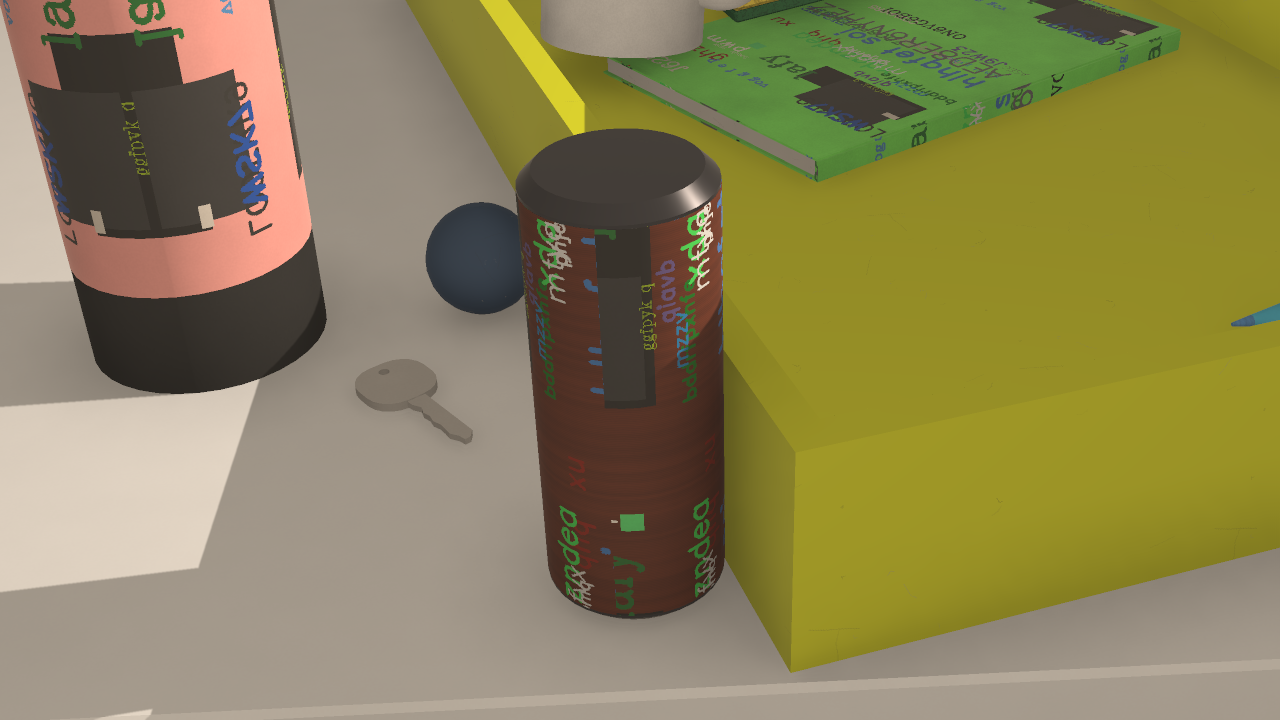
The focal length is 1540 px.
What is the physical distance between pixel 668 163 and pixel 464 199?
303 mm

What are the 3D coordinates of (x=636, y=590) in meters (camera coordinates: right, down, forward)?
(-0.001, 0.065, 0.434)

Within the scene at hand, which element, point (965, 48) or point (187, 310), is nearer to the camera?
point (187, 310)

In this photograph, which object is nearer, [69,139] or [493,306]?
[69,139]

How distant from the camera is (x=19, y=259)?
649mm

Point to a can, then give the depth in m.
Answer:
(627, 366), 0.394 m

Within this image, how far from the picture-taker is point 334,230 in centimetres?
66.1

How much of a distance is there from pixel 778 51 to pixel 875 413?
42.0 centimetres

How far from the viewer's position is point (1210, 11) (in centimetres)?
80.9

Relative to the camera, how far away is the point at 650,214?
0.374m

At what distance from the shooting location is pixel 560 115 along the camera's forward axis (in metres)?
0.569

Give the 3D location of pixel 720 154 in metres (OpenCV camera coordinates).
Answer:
(0.037, -0.094, 0.705)

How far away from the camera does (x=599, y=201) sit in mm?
375

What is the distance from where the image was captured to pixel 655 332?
0.390m

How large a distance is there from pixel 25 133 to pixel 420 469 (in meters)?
0.372

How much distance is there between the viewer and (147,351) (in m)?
0.547

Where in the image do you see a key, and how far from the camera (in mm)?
(408,392), 545 mm

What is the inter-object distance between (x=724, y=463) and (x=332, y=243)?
10.53 inches

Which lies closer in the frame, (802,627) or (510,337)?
(802,627)
